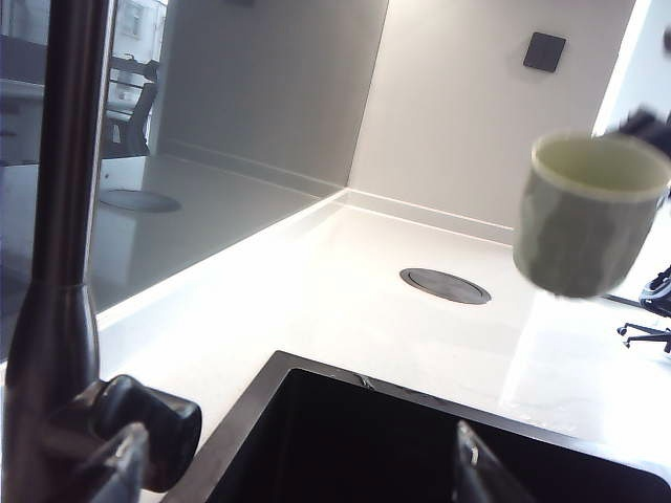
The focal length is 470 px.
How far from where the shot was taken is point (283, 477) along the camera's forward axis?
18.96 inches

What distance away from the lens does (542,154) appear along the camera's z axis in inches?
13.96

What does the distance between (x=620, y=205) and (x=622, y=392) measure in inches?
15.56

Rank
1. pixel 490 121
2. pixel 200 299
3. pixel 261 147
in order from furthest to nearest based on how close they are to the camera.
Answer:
1. pixel 490 121
2. pixel 261 147
3. pixel 200 299

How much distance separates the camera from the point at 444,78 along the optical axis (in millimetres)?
1271

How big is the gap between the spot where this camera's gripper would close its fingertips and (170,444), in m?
0.147

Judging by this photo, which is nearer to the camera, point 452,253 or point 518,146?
point 452,253

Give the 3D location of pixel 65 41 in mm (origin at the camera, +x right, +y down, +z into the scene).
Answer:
(-112, -85, 191)

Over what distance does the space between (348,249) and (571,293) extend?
2.088 ft

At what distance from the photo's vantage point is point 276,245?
793mm

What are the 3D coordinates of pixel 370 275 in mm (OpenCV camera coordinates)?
(46, 39, 828)

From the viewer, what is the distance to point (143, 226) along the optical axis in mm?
439

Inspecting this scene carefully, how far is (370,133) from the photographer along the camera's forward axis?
1.342 meters

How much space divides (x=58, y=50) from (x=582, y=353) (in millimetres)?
708

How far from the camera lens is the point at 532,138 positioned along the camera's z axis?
1270 millimetres

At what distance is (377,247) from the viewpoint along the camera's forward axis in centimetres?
103.5

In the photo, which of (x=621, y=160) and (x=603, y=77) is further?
(x=603, y=77)

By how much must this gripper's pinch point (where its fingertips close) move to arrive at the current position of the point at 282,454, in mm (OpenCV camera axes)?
(-52, 162, 378)

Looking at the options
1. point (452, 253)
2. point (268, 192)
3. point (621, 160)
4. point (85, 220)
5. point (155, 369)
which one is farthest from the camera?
point (452, 253)

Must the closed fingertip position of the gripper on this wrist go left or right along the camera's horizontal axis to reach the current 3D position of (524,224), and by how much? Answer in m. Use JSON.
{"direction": "right", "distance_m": 0.141}

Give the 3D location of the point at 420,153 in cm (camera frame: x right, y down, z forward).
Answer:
(21.4, -27.8, 133.1)

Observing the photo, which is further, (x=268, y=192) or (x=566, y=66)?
(x=566, y=66)

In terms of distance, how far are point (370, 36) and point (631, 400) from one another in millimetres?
979

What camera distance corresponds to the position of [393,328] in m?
0.623

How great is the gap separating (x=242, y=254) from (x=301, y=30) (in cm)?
35.0

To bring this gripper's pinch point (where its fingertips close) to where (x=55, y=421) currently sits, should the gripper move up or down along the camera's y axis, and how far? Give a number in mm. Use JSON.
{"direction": "down", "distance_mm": 41}

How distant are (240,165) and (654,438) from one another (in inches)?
22.26
